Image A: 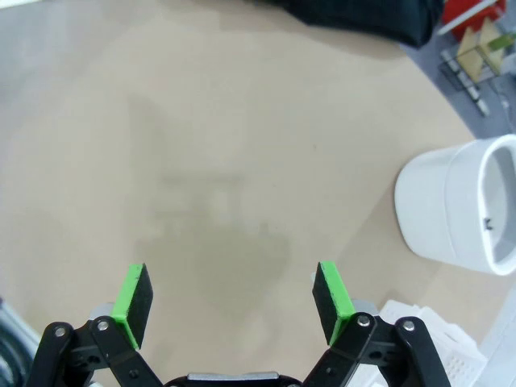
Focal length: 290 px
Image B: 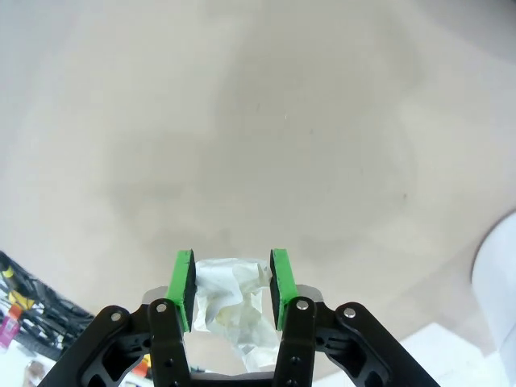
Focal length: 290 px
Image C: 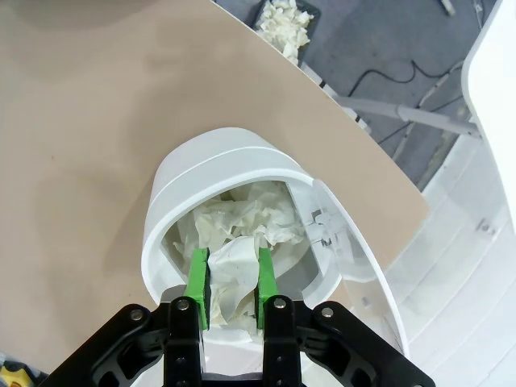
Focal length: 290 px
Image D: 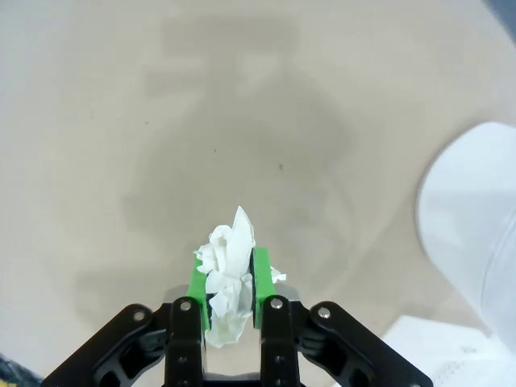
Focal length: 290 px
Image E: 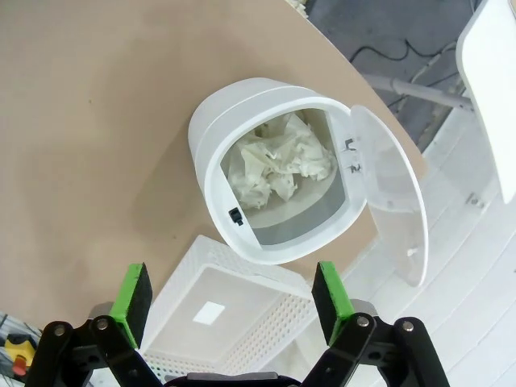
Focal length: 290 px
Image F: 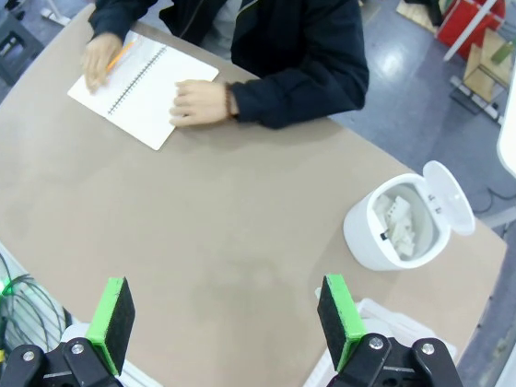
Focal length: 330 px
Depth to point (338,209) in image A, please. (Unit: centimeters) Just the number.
31.6
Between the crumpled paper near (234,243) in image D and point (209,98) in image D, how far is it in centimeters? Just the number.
8.7
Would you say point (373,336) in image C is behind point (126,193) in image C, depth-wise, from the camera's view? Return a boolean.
False
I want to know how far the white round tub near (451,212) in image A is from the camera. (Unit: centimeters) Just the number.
23.4
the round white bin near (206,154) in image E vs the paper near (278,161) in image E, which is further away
paper
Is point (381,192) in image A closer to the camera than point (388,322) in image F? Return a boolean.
True
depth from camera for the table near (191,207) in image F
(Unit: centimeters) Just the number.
59.4
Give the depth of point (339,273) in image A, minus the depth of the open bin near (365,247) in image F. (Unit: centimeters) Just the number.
-18.8
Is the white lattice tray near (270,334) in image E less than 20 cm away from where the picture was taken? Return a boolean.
False
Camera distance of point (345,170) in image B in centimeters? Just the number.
19.4
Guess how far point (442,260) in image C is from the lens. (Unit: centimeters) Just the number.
121.2
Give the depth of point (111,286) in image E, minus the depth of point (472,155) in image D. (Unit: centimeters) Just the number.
20.4
